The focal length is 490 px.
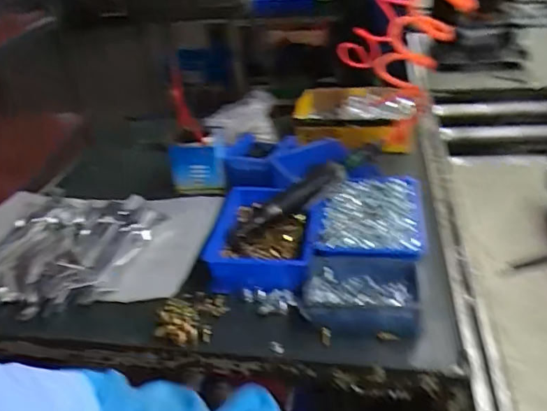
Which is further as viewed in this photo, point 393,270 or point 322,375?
point 393,270

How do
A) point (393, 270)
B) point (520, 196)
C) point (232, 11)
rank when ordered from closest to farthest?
point (393, 270)
point (520, 196)
point (232, 11)

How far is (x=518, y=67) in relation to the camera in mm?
1440

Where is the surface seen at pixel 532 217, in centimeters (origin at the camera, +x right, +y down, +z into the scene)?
(42.0, 2.0, 79.5)

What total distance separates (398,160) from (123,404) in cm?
79.1

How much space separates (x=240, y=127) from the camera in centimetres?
112.9

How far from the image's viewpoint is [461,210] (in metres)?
0.869

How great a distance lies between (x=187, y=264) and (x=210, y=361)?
0.247m

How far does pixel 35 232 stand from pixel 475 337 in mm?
704

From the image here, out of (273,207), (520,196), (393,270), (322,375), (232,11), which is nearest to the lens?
(322,375)

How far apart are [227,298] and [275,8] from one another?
7.479ft

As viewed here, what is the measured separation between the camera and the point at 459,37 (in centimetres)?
150.1

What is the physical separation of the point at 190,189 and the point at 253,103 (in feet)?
0.995

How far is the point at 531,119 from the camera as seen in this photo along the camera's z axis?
3.902 ft

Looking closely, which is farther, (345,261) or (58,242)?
(58,242)

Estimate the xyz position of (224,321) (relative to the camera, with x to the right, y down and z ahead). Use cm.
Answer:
(-6.5, 15.4, 64.9)

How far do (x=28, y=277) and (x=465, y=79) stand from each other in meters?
1.267

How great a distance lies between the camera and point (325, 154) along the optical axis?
88.2 centimetres

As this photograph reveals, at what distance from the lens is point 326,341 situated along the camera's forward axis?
603 mm

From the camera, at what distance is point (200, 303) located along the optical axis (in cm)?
68.5

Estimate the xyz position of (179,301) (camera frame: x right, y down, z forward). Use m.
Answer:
(-0.133, 0.135, 0.690)

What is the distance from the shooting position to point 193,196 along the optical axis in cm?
93.1

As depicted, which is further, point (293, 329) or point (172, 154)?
point (172, 154)
